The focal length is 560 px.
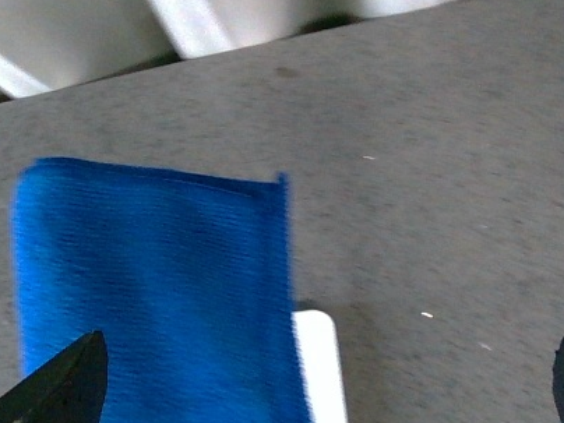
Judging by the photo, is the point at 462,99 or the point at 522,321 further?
the point at 462,99

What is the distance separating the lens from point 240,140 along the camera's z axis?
0.395m

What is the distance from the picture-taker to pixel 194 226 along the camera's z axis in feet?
0.748

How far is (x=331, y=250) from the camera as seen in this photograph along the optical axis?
35.8cm

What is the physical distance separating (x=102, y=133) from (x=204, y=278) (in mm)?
234

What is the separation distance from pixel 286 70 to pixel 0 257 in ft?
0.806

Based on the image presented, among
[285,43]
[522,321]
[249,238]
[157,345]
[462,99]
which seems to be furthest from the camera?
[285,43]

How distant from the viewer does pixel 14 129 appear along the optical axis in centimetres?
42.7

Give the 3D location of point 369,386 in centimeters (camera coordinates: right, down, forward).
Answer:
(5.2, 10.4, 32.8)

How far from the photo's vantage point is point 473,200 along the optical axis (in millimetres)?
355

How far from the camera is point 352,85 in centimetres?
39.5

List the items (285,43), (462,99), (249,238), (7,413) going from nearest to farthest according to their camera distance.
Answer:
(7,413) → (249,238) → (462,99) → (285,43)

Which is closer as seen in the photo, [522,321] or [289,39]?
[522,321]

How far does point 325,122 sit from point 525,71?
0.137m

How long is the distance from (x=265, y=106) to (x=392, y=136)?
9.2 centimetres

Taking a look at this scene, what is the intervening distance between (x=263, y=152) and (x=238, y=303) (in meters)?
0.184

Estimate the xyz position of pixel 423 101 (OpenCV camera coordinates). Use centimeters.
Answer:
(9.6, -7.5, 38.3)

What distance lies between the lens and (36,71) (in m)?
0.388

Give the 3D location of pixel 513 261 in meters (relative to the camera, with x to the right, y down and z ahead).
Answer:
(0.141, 0.031, 0.339)

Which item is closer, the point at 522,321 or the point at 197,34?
the point at 522,321

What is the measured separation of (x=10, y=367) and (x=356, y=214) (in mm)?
254

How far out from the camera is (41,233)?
0.212m

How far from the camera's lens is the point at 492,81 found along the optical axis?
0.380 m
